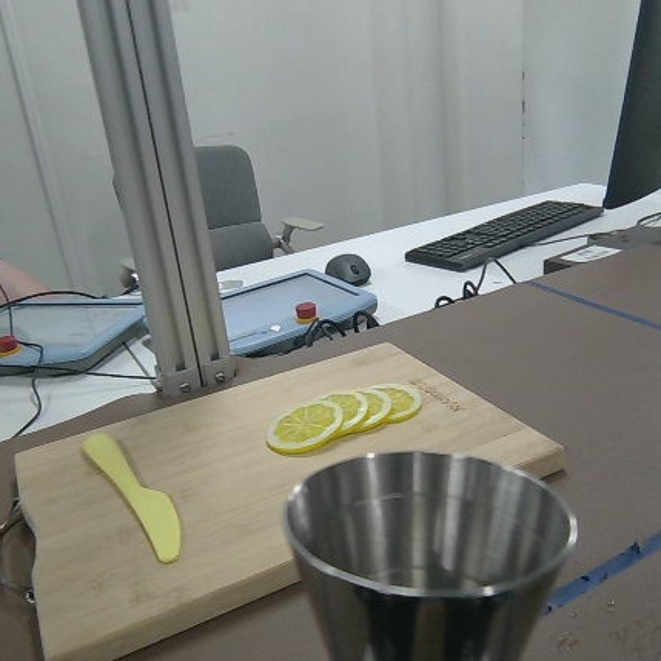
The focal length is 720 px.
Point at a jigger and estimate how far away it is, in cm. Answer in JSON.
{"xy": [429, 553], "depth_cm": 14.5}
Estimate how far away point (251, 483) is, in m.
0.476
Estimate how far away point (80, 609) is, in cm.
37.9
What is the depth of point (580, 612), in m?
0.369
